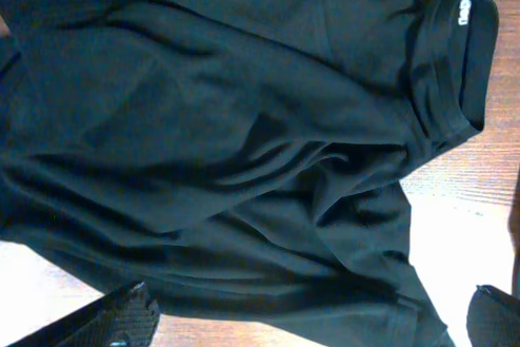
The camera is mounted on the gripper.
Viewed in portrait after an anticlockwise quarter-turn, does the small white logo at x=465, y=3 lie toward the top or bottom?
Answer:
top
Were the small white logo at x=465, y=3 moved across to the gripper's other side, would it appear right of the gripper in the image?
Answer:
no
